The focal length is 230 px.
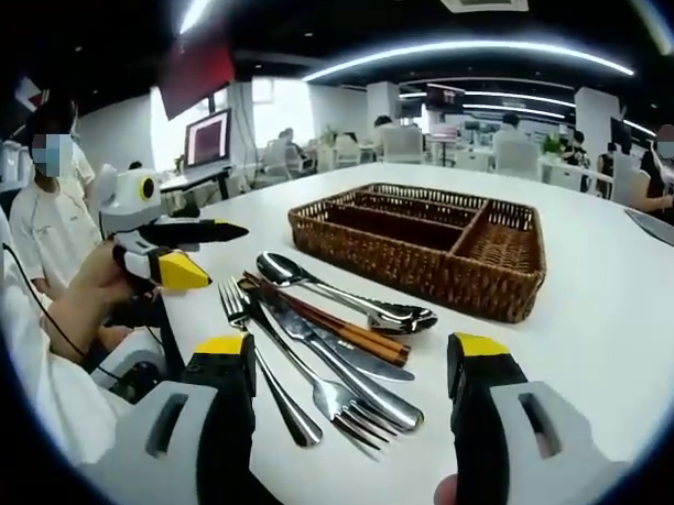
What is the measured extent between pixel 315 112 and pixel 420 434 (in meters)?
5.427

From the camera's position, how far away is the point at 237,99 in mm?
3400

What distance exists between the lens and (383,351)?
166 millimetres

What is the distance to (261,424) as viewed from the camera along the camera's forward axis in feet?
0.392

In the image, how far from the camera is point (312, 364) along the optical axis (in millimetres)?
168

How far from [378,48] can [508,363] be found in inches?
189.61

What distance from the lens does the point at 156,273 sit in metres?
0.135

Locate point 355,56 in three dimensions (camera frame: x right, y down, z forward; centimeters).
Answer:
(30.7, -376.9, 330.8)

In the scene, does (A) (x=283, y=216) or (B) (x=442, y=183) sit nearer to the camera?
(A) (x=283, y=216)

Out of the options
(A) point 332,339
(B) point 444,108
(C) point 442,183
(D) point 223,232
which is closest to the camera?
(A) point 332,339

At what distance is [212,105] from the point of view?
77.0 cm

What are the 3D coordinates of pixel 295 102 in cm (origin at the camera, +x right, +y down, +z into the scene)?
(-90.9, -315.1, 414.8)

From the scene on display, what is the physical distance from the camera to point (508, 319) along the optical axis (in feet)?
0.554

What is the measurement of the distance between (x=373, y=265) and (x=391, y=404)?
0.526ft

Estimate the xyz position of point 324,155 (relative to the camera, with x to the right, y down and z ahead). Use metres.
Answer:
(-0.230, -1.682, 3.809)

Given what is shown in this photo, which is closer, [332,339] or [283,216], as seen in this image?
[332,339]

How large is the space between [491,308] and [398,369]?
0.107 metres

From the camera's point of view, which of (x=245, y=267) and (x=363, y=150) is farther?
(x=363, y=150)

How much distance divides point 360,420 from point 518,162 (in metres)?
2.058

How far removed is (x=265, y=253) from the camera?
296 mm

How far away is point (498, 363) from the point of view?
0.221ft

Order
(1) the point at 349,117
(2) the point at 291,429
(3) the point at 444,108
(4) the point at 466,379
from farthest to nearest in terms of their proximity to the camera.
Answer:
1. (1) the point at 349,117
2. (3) the point at 444,108
3. (2) the point at 291,429
4. (4) the point at 466,379

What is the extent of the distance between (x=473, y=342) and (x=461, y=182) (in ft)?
2.707
